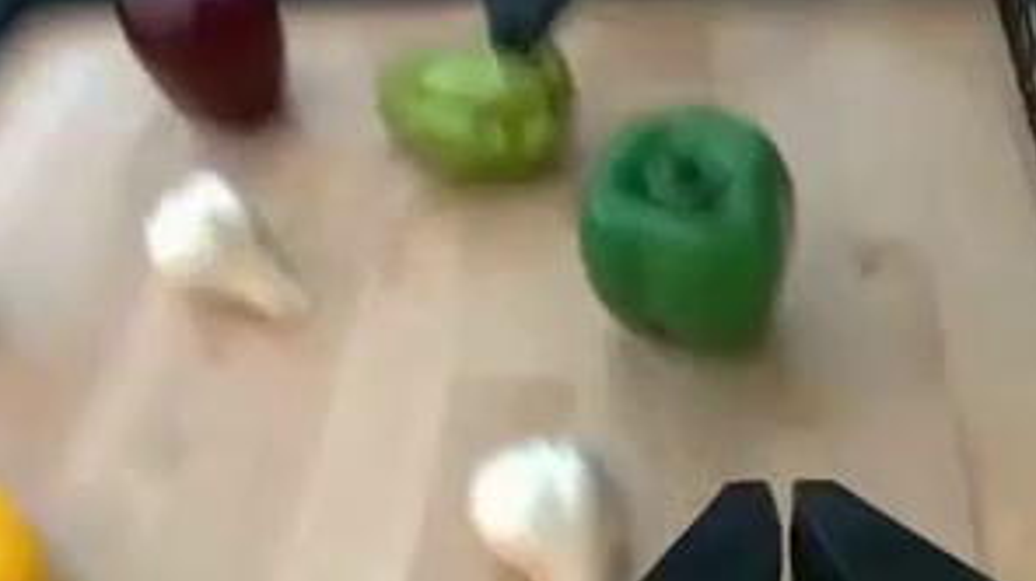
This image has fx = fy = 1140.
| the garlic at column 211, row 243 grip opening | 3.9 cm |
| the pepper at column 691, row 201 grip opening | 7.4 cm |
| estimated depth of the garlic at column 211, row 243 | 45.1 cm |
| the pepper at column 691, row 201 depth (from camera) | 39.2 cm |
